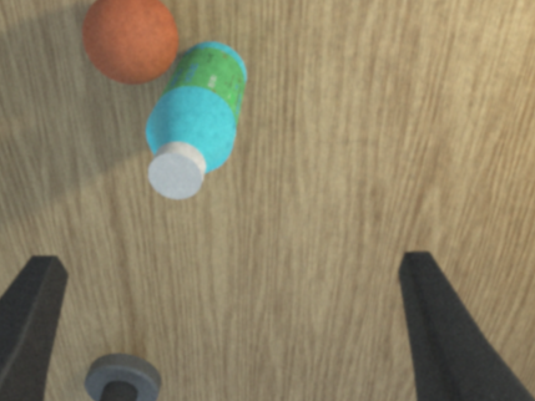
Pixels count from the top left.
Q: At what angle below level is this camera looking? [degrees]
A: 56
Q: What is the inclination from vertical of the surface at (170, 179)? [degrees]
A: 90
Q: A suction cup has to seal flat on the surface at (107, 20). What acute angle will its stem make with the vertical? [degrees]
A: 38
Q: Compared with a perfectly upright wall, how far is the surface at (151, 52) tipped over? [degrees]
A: 51
